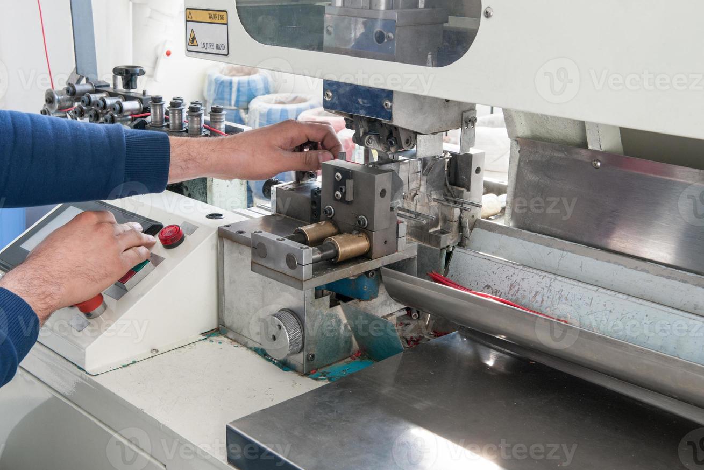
> How much does the brass roller seen at (x=349, y=246) measure along its longest side?
4.7 centimetres
> To grasp the brass roller seen at (x=349, y=246), what opening width is needed?
2.7 centimetres
> Would the metal die block seen at (x=363, y=196) go between two walls 4 centimetres apart? (Y/N)
N
